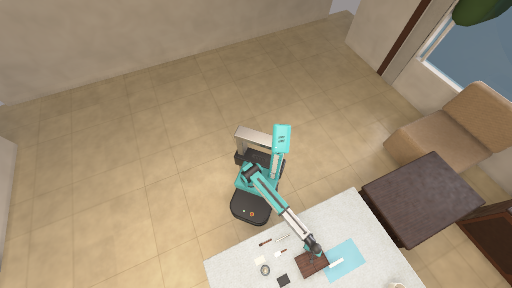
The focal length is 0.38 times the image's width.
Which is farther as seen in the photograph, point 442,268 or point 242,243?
point 442,268

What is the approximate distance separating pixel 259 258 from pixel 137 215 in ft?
5.787

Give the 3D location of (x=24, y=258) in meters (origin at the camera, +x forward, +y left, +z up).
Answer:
(2.363, 2.640, -1.306)

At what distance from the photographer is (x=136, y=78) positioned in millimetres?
3809

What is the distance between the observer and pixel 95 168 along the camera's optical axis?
291.6 cm

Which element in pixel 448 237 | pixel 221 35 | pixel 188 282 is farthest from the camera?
pixel 221 35

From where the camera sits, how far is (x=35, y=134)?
10.503 ft

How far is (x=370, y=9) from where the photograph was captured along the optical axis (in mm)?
3547

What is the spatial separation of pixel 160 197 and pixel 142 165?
0.581 m

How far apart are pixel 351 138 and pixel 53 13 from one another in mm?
4536

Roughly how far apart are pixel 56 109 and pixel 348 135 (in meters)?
4.769

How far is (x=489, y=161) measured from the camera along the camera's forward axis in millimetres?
2785

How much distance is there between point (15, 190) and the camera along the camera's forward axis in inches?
108.64

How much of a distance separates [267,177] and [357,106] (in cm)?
247.6

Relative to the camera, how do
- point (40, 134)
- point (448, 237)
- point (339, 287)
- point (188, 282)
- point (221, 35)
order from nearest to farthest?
point (339, 287) → point (188, 282) → point (448, 237) → point (40, 134) → point (221, 35)

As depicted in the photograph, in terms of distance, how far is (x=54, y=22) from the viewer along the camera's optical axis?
2883 millimetres

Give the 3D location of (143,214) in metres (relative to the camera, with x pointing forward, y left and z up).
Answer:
(2.603, 1.413, -0.886)

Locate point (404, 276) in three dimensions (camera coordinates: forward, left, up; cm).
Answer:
(163.0, -116.8, -104.2)

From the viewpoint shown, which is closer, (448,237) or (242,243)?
(242,243)

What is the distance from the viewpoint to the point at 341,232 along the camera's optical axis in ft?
5.875

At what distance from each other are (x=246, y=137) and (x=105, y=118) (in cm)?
294.4

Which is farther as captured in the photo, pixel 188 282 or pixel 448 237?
pixel 448 237

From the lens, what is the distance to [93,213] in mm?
2610
